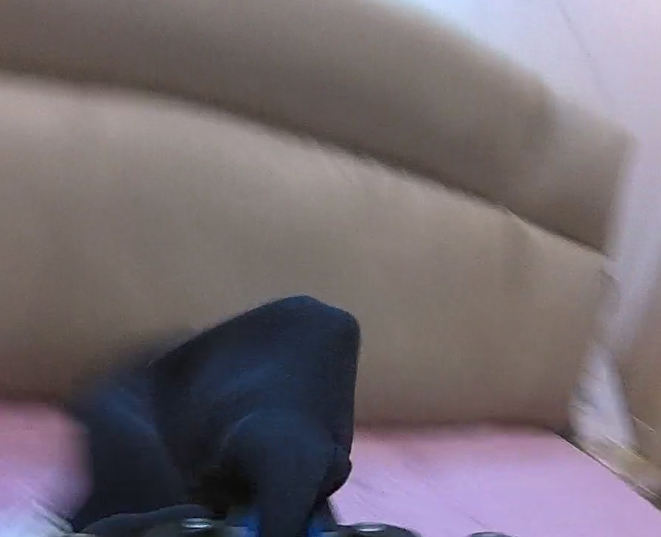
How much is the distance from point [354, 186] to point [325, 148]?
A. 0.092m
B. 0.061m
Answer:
B
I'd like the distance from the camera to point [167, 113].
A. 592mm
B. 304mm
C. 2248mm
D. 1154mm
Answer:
A
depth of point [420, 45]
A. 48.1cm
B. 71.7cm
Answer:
B
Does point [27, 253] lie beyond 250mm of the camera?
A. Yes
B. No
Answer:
A
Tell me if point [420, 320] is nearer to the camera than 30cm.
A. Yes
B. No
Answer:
B
